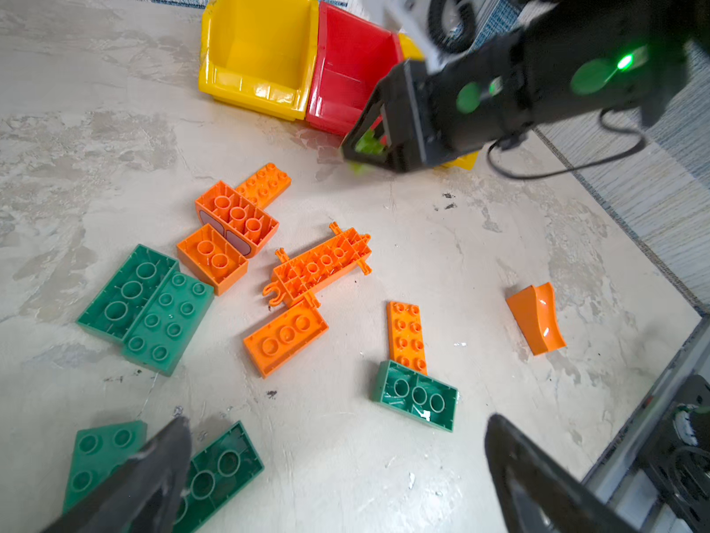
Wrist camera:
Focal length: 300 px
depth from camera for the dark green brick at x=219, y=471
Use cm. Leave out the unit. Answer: 17.6
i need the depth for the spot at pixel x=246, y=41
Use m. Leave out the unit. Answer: 0.419
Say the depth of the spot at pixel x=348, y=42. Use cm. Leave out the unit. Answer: 43.5
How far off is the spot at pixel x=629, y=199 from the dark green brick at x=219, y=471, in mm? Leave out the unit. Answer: 774
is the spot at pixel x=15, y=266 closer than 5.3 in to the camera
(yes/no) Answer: No
